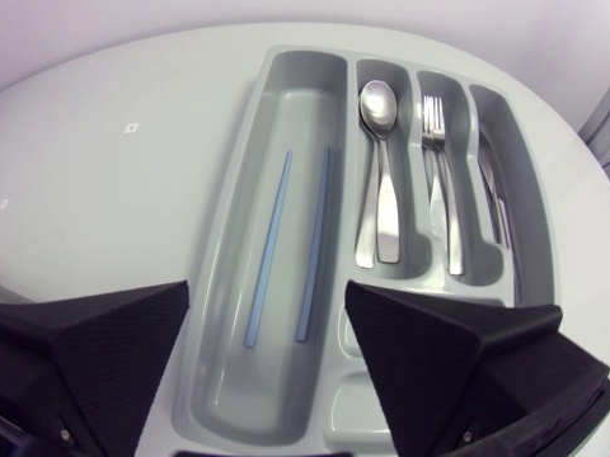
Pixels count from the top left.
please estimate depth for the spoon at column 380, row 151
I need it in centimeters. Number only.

27

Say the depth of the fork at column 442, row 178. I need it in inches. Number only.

10

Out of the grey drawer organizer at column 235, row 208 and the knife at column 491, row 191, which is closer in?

grey drawer organizer

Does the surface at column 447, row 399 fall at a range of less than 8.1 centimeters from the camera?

yes

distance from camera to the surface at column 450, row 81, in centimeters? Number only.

26

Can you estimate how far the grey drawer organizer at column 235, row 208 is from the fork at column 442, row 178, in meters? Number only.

0.20

